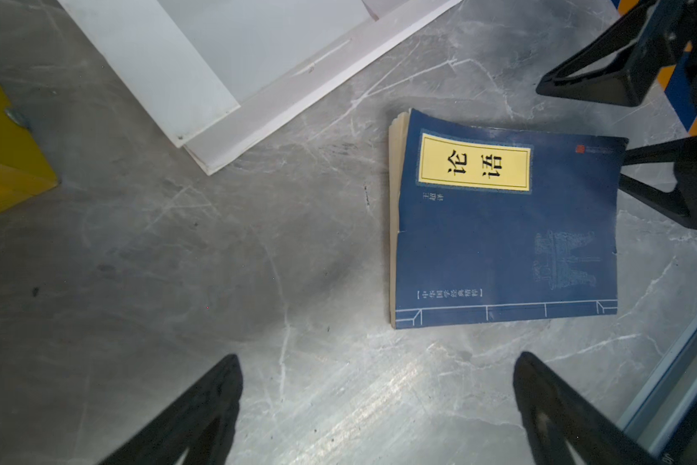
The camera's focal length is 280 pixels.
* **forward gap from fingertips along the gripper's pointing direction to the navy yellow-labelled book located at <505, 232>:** 11.2 cm
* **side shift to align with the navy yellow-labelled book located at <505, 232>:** right: 9.3 cm
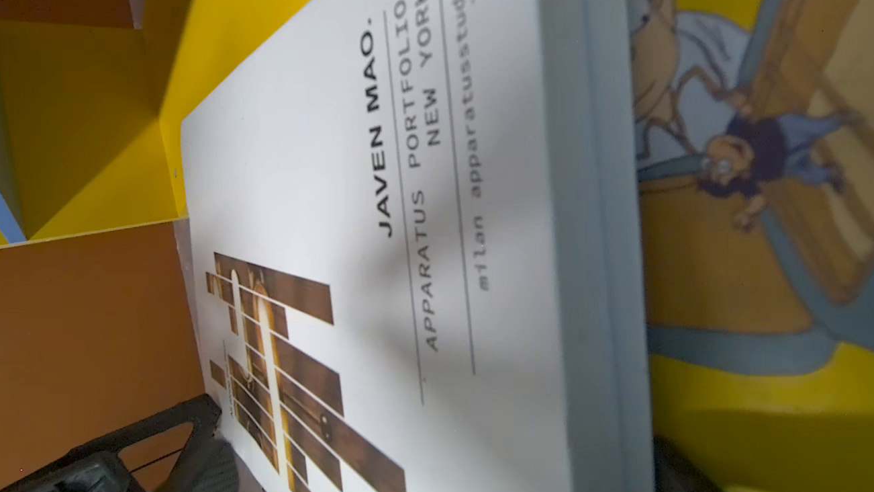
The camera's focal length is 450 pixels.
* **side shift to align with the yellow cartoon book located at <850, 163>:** right: 5.9 cm
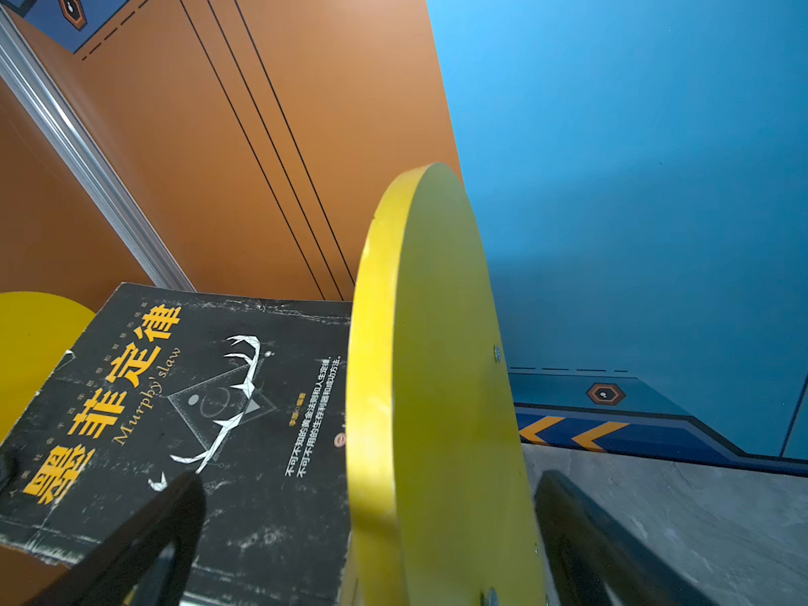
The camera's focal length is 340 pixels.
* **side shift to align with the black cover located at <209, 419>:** left: 8.3 cm
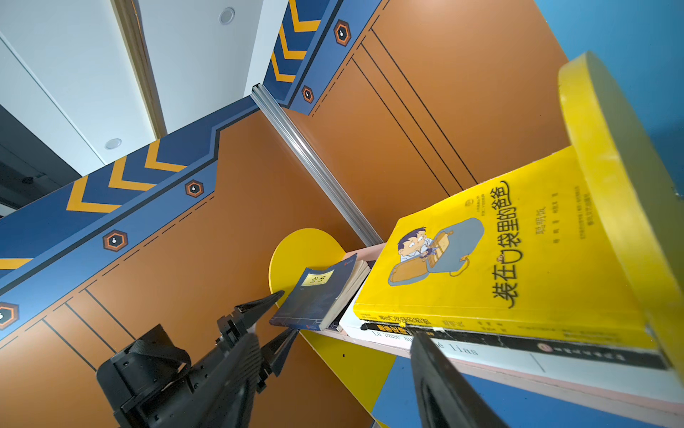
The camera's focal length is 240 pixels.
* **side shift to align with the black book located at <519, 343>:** right: 11.4 cm
